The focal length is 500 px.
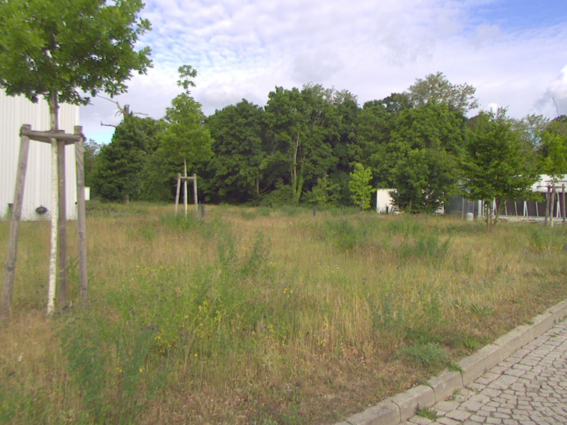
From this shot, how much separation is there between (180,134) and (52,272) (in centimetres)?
1241

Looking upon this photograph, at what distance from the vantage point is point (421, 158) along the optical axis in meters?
36.8

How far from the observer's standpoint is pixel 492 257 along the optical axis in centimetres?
1176

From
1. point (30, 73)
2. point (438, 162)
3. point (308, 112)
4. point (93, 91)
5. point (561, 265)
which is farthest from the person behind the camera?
point (308, 112)

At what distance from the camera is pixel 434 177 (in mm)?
36783

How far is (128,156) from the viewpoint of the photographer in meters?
60.1

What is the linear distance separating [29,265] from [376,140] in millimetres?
61357

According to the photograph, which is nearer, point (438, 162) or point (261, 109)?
point (438, 162)

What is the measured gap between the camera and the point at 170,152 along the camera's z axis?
57.9 feet

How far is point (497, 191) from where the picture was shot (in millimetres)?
17171

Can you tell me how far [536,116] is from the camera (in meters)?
64.9

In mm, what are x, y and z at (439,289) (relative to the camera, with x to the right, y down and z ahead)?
(2282, 1071, 7320)

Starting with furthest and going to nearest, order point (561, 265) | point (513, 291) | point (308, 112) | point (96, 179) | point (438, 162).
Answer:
point (308, 112)
point (96, 179)
point (438, 162)
point (561, 265)
point (513, 291)

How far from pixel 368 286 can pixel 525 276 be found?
3050 millimetres

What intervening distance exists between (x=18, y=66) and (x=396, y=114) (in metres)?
62.2

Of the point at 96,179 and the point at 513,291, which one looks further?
the point at 96,179

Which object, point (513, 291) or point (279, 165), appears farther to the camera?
point (279, 165)

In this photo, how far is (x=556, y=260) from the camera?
36.1ft

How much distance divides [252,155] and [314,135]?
9323 mm

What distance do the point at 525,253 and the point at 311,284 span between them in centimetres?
723

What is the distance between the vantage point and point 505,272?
9364 millimetres

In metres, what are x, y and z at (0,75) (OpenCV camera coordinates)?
(-3.03, -1.42, 5.42)

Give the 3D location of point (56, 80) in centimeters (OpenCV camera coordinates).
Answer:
(-254, -142, 565)
